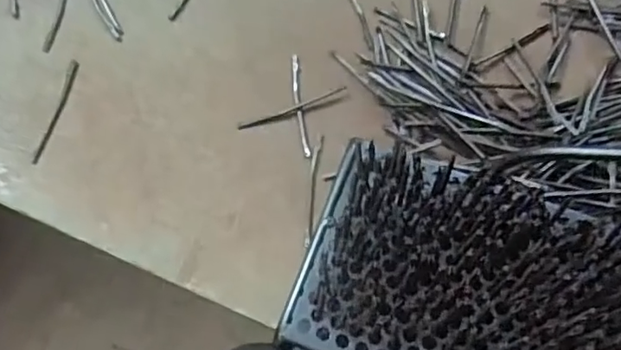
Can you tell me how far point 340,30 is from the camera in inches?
20.67

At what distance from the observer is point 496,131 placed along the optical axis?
1.530 feet

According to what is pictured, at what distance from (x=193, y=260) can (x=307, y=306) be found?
12.7 cm

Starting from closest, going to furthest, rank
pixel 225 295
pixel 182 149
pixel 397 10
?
pixel 225 295, pixel 182 149, pixel 397 10

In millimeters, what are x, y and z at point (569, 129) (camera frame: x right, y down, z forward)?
(205, -36, 469)

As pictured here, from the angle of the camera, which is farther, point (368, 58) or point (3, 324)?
point (3, 324)

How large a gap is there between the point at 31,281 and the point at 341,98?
67.4 centimetres

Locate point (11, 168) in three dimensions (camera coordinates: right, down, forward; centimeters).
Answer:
(-23.4, -0.5, 46.4)

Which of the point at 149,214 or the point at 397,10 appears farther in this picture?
the point at 397,10

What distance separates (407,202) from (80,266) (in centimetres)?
70.2

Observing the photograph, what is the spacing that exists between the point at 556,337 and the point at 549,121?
0.201m

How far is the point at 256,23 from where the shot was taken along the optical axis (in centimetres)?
52.6

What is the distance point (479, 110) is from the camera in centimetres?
47.9

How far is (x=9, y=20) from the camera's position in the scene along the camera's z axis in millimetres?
519

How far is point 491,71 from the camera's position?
0.508m

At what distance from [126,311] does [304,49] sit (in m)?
0.594

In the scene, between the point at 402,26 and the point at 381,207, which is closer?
the point at 381,207

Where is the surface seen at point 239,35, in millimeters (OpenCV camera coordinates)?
(-63, -122, 522)

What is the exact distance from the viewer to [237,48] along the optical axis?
517 millimetres

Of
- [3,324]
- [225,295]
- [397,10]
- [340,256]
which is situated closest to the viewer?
[340,256]

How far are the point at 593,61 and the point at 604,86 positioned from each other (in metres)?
0.027

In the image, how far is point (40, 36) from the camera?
1.693ft

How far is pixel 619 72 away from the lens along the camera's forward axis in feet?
1.694
